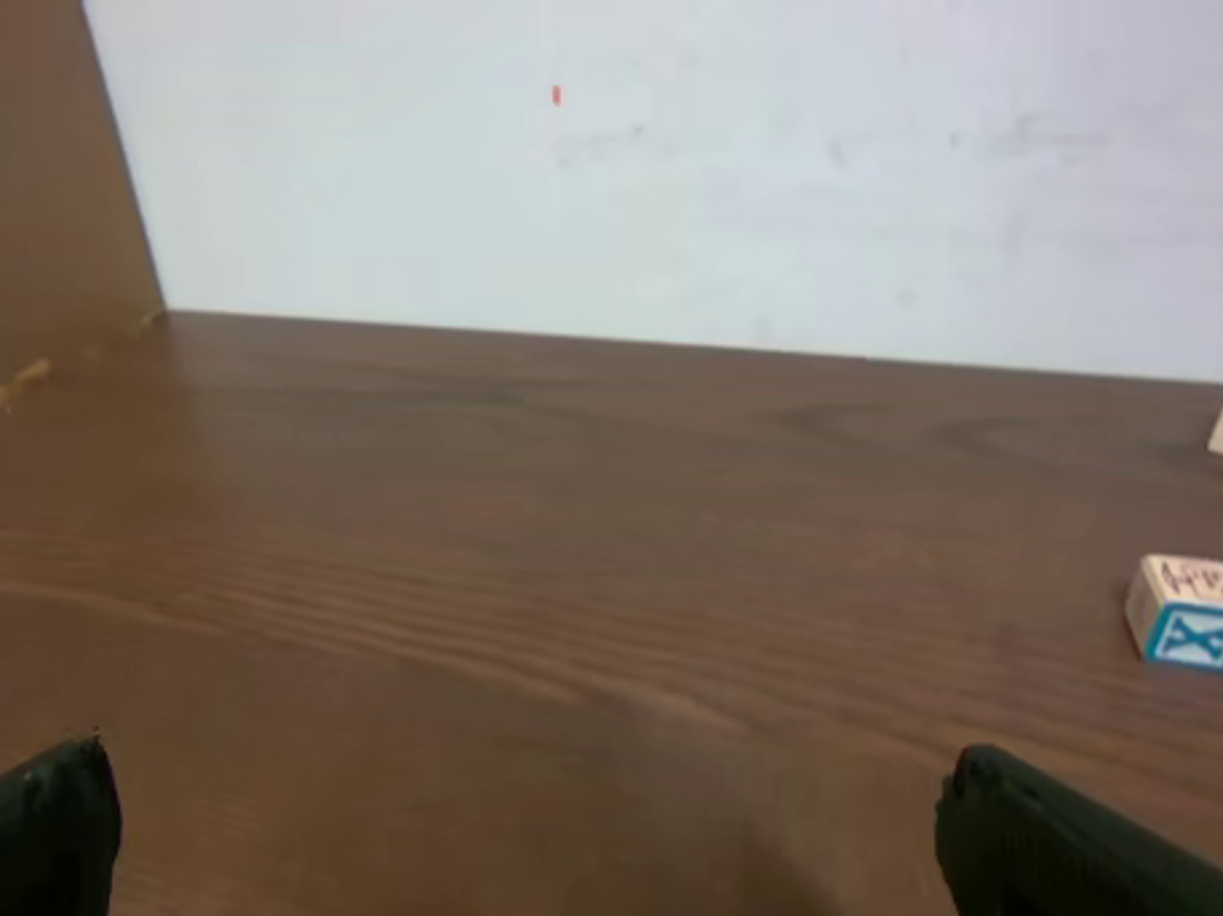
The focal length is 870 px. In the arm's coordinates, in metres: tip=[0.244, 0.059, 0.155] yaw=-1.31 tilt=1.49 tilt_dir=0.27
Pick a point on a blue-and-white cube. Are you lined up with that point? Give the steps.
Blue-and-white cube: pixel (1192, 612)
Going straight down, the gripper lands: below the picture
Offset right in the picture ≈ 0.241 m
Offset up in the picture ≈ 0.184 m
Picture right, in the arm's axes = (cos(yaw), sin(yaw)) = (cos(-1.31), sin(-1.31)) = (0.258, -0.966)
Picture up, in the arm's axes = (-sin(yaw), cos(yaw)) = (0.966, 0.258)
Move = offset right * picture right + offset up * picture up = 0.241 * (0.258, -0.966) + 0.184 * (0.966, 0.258) = (0.240, -0.185) m
New position = tip + move = (0.244, 0.059) + (0.240, -0.185) = (0.484, -0.126) m
Distance to move = sqrt(0.240^2 + (-0.185)^2) = 0.303 m
Lined up (within 0.02 m)? 0.303 >= 0.02, so no
